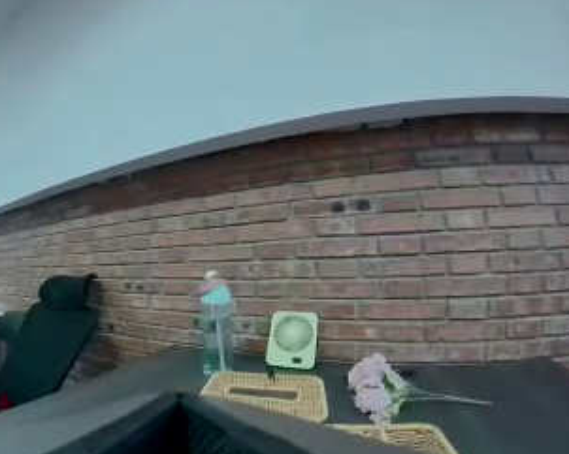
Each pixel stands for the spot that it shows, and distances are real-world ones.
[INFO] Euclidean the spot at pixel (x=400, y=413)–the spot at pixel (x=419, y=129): 741 mm
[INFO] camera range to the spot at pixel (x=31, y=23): 1272 mm
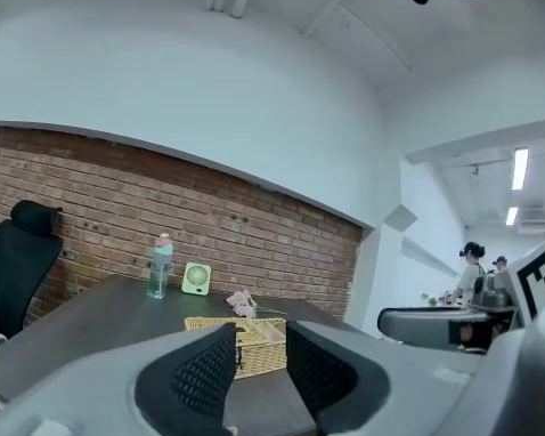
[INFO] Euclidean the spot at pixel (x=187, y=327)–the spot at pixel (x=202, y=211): 702 mm
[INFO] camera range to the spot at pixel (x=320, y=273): 1234 mm
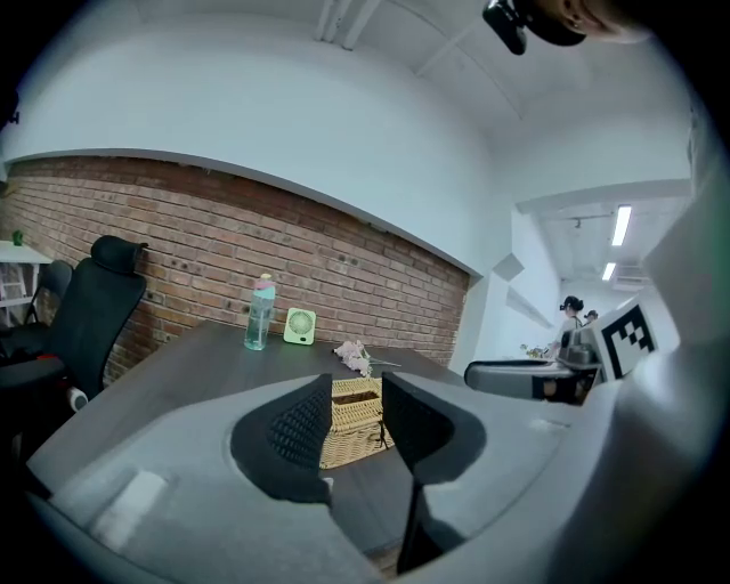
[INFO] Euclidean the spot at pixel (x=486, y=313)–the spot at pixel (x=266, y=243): 1586 mm
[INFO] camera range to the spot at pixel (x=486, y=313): 1220 mm
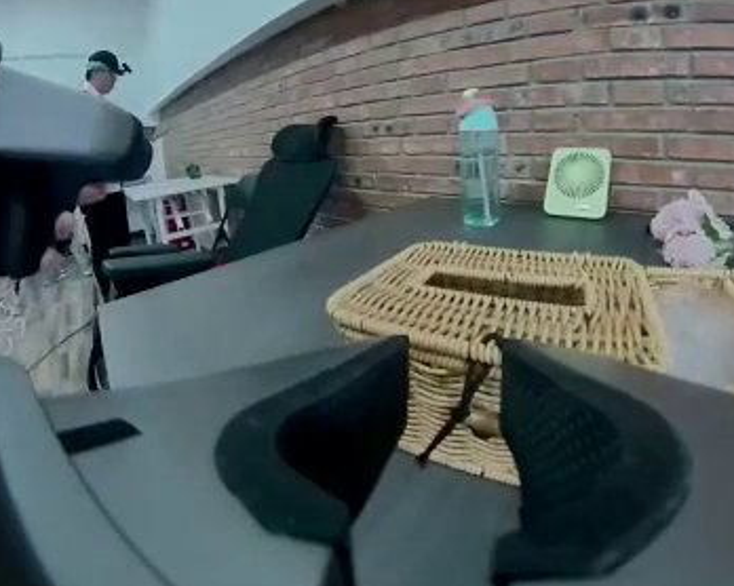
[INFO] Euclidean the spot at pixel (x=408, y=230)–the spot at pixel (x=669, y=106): 615 mm
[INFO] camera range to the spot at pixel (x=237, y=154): 1837 mm
